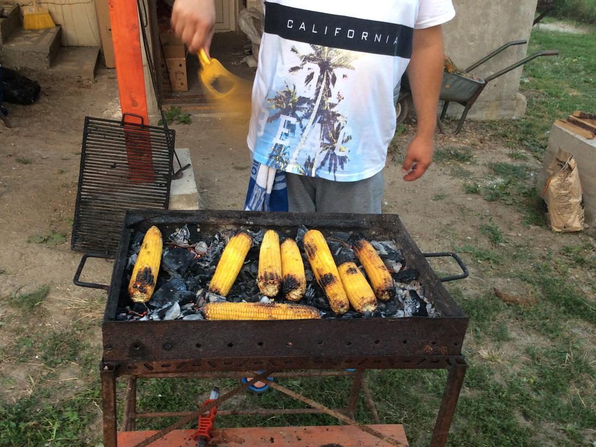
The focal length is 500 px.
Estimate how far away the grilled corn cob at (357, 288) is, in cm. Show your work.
Edges: (346, 262), (368, 313)
Real size ≈ 21.5 cm
Size in pixels = √((368 - 346)² + (313 - 262)²) = 56 px
Depth = focal length × real size / size in pixels = 500 × 21.5 / 56 = 192.0 cm
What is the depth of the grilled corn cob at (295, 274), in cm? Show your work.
Edges: (292, 239), (295, 302)
Real size ≈ 24.9 cm
Size in pixels = √((295 - 292)² + (302 - 239)²) = 63 px
Depth = focal length × real size / size in pixels = 500 × 24.9 / 63 = 197.6 cm
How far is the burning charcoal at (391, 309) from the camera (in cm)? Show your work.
Edges: (378, 309), (403, 309)
Real size ≈ 9.5 cm
Size in pixels = 403 - 378 = 25 px
Depth = focal length × real size / size in pixels = 500 × 9.5 / 25 = 190.0 cm
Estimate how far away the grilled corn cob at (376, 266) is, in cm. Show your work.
Edges: (361, 239), (390, 299)
Real size ≈ 26.9 cm
Size in pixels = √((390 - 361)² + (299 - 239)²) = 67 px
Depth = focal length × real size / size in pixels = 500 × 26.9 / 67 = 200.7 cm
